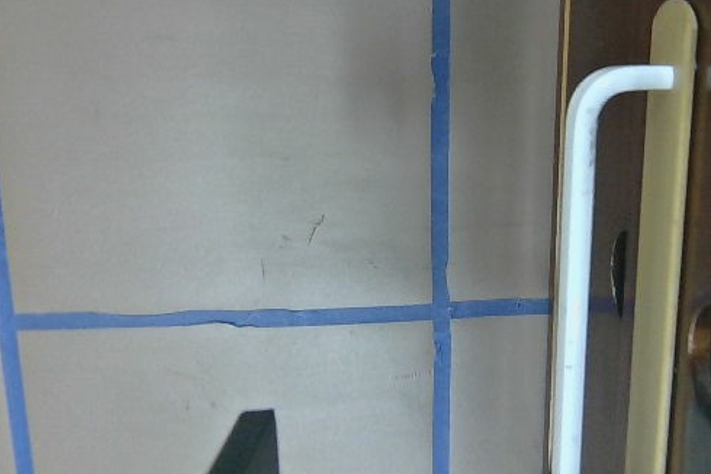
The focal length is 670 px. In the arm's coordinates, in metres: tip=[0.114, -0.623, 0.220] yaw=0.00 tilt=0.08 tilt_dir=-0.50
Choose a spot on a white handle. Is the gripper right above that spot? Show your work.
White handle: pixel (565, 450)
Spot straight below the gripper: (423, 224)
Error right in the image ≈ 0.039 m
Error up in the image ≈ -0.048 m
Image right, in the arm's axes = (cos(yaw), sin(yaw)) = (cos(0.00), sin(0.00)) = (1.000, 0.000)
Image up, in the arm's axes = (-sin(yaw), cos(yaw)) = (0.000, 1.000)
Move = error right × image right + error up × image up = 0.039 × (1.000, 0.000) + (-0.048) × (0.000, 1.000) = (0.039, -0.048) m
Target = tip + move = (0.114, -0.623) + (0.039, -0.048) = (0.153, -0.671) m
Length of the move = √(0.039² + (-0.048)²) = 0.062 m
Lined up (within 0.02 m)? 0.062 ≥ 0.02, so no
